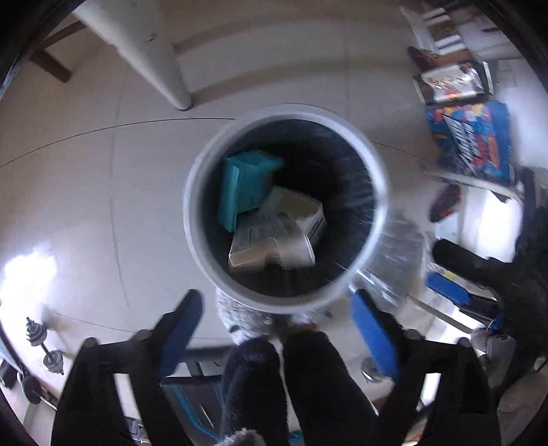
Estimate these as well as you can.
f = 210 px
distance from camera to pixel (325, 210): 35.4 cm
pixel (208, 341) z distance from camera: 55.1 cm
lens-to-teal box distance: 24.8 cm
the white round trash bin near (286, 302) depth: 25.7 cm
